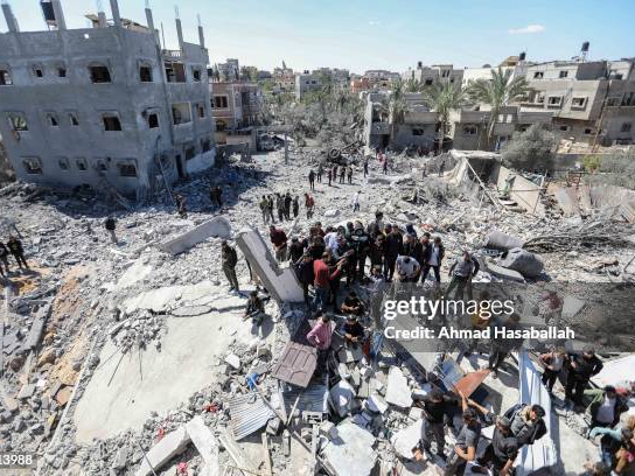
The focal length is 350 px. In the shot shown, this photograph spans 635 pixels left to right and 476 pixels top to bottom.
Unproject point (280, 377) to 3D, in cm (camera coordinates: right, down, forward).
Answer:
(-58, 220, 544)

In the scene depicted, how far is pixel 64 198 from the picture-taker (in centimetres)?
1910

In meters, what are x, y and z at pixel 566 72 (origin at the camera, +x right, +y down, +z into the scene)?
(23.74, -15.76, 33.84)

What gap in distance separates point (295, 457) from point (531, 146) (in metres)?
24.9

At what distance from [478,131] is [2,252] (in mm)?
30690

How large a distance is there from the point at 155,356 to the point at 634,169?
24.8 m

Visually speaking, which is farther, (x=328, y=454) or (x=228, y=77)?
(x=228, y=77)

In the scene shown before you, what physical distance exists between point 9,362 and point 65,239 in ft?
22.3

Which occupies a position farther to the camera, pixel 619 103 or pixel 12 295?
pixel 619 103

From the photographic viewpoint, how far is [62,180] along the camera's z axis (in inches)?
799

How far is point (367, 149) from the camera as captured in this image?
103ft

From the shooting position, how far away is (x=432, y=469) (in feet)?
15.3

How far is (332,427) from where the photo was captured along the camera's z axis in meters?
5.07

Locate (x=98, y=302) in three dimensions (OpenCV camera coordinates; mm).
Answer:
(-6465, 1914, 9994)

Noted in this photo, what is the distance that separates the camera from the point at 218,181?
2225cm

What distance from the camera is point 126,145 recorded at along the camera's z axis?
18.8 metres

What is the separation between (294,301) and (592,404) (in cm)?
500

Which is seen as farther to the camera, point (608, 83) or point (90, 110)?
point (608, 83)

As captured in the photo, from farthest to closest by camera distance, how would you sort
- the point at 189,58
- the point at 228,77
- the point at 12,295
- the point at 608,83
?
the point at 228,77 → the point at 608,83 → the point at 189,58 → the point at 12,295

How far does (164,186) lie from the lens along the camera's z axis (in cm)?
2021

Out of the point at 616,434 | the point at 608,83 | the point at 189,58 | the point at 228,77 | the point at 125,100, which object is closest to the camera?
the point at 616,434

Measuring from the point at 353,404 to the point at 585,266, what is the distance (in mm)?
8431

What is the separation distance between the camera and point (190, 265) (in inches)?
411
